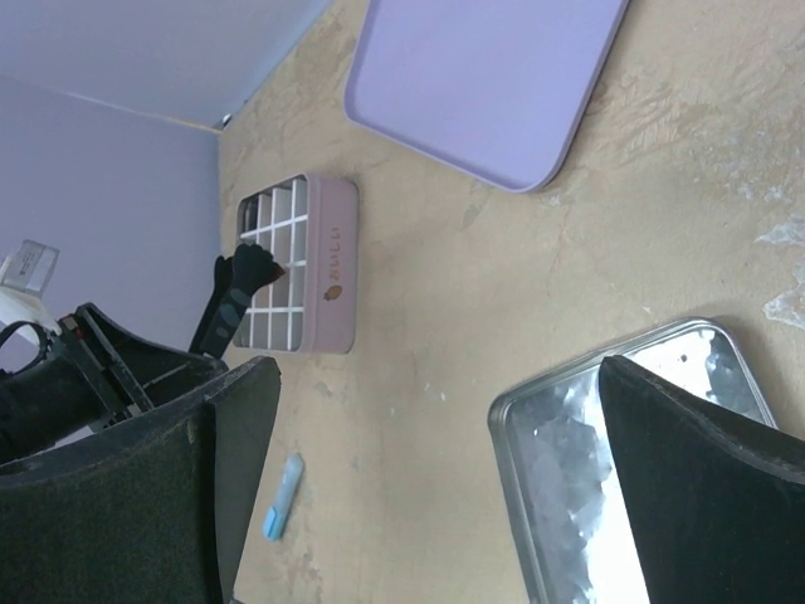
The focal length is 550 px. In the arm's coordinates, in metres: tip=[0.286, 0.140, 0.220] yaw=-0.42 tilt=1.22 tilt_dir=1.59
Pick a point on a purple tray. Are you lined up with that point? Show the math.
Purple tray: at (476, 69)
Spot straight below the gripper: (738, 371)
Error right in the picture ≈ -0.183 m
Error up in the picture ≈ 0.245 m
Picture right, in the arm's axes = (cos(yaw), sin(yaw)) = (cos(-0.42), sin(-0.42)) = (0.913, -0.408)
Picture up, in the arm's axes = (-sin(yaw), cos(yaw)) = (0.408, 0.913)
Move = error right · picture right + error up · picture up = -0.183 · (0.913, -0.408) + 0.245 · (0.408, 0.913) = (-0.067, 0.298) m
Target = tip + move = (0.286, 0.140) + (-0.067, 0.298) = (0.219, 0.438) m
Length of the move = √((-0.067)² + 0.298²) = 0.305 m
Lined up (within 0.02 m)? 0.305 ≥ 0.02, so no
